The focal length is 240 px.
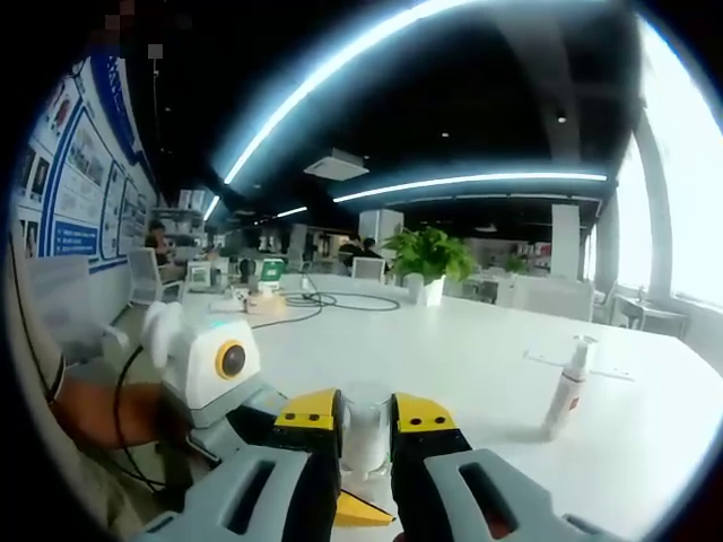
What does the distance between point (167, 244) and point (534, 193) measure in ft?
23.468

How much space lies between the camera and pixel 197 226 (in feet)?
12.810

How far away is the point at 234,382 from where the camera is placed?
5.32 inches

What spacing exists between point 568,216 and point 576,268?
1080mm

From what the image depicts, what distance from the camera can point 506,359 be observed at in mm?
428

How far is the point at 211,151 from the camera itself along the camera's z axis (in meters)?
3.052

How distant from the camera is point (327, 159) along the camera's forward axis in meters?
3.515

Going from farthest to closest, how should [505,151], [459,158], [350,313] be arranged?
[459,158] > [505,151] > [350,313]

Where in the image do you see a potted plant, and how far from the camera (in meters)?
(429, 260), 0.863 meters

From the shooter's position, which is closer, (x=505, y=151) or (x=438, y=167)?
(x=505, y=151)

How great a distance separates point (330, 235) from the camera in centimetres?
522.2

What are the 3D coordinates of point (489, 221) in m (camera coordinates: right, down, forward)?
(2.672, -1.296, 4.839)

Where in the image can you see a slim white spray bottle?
(564,395)

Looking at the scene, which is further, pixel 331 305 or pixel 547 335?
pixel 331 305

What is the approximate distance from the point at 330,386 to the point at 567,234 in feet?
17.519

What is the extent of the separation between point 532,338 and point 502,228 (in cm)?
495.5

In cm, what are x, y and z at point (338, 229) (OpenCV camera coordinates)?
(-72.1, -110.7, 525.4)

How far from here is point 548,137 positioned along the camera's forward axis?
1.974 meters

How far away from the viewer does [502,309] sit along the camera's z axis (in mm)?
977
